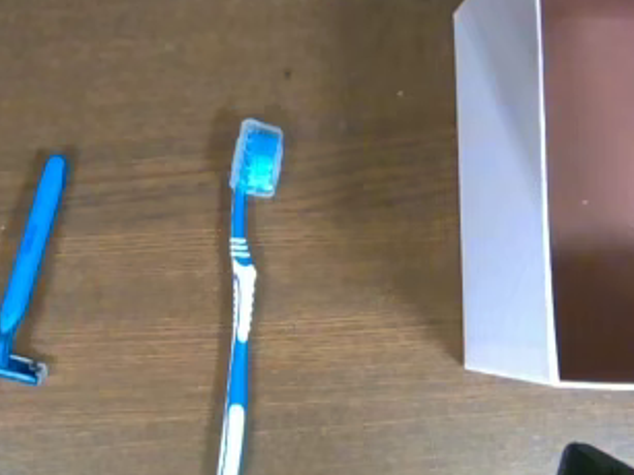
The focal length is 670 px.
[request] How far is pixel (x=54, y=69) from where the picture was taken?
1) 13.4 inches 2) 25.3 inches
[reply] 1
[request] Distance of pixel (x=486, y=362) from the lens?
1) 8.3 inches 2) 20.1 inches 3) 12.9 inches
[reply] 3
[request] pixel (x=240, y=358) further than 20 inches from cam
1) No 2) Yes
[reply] 1
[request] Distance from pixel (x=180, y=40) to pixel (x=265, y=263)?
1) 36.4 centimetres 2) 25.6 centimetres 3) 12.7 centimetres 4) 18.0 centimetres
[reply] 3
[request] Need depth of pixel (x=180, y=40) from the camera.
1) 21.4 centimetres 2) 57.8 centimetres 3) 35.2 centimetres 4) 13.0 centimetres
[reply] 3
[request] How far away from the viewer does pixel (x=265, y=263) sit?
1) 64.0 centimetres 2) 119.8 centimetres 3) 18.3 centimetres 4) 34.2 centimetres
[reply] 4
